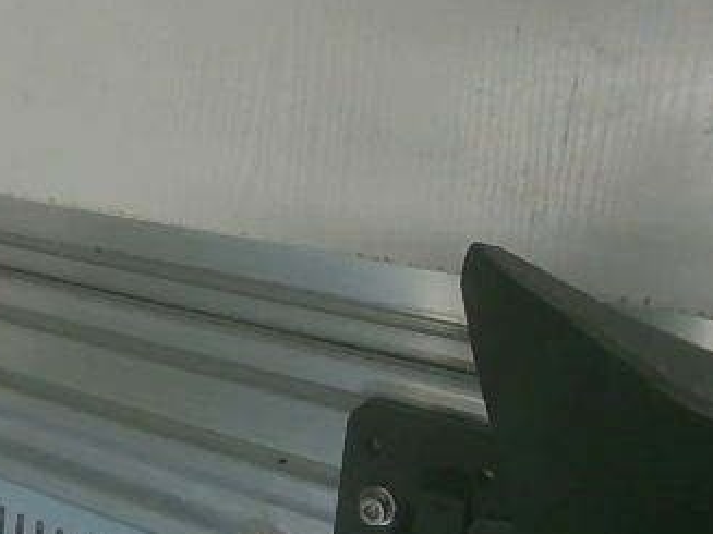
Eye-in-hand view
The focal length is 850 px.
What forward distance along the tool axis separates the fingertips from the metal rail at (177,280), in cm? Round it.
10 cm.

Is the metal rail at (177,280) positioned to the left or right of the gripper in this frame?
Left.

